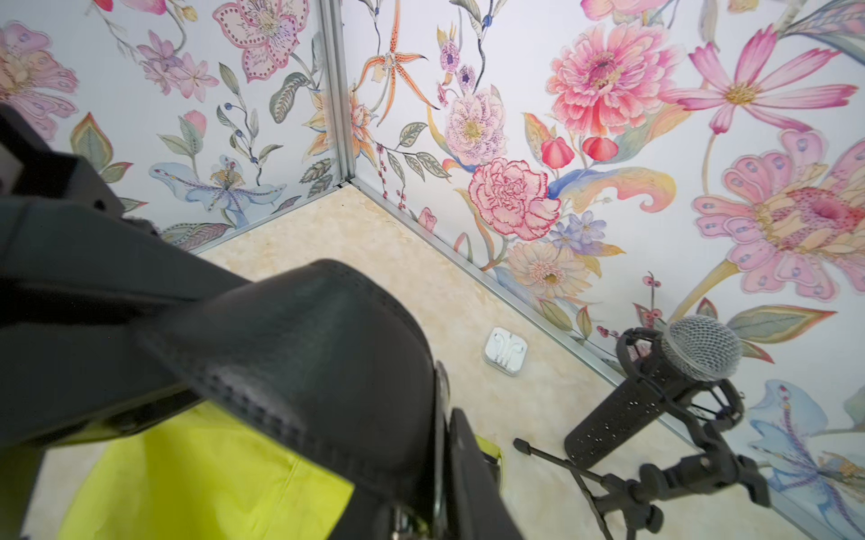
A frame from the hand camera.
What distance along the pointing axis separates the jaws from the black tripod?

roughly 2.7 in

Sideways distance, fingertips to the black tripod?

8.0 in to the right

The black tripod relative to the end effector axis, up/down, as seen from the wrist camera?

5.3 in down

